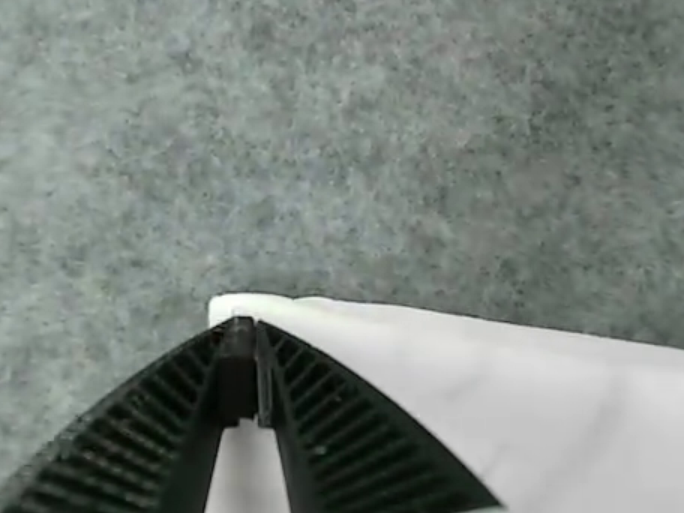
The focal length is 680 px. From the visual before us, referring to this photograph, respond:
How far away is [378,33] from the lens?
14.3 cm

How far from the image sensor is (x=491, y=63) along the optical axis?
0.147 m

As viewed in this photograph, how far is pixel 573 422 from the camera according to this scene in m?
0.144

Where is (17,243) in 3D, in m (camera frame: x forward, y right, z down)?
(0.128, -0.063, -0.002)

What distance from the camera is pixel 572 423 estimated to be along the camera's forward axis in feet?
0.473

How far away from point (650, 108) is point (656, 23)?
0.019 m

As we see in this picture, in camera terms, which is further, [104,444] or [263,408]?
[263,408]

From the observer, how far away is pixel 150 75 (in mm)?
134

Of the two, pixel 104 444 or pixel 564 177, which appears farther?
pixel 564 177

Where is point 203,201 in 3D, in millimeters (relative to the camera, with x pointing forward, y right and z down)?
(135, -28, -11)

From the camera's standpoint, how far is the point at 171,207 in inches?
5.27

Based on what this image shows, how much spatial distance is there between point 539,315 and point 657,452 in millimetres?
36

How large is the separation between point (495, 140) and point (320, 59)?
0.041m

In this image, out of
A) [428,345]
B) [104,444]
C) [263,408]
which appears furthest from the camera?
[428,345]

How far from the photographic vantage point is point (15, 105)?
12.9cm

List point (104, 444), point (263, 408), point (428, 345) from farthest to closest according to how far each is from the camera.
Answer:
1. point (428, 345)
2. point (263, 408)
3. point (104, 444)

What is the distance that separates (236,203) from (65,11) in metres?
0.052

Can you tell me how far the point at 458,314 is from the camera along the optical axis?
0.143m

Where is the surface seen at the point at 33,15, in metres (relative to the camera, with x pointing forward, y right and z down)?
(0.130, -0.062, -0.048)

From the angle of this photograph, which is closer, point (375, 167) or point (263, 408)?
point (263, 408)

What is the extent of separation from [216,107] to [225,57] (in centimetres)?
1.0

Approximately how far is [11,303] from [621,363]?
12.2 cm

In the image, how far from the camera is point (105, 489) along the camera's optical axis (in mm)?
85
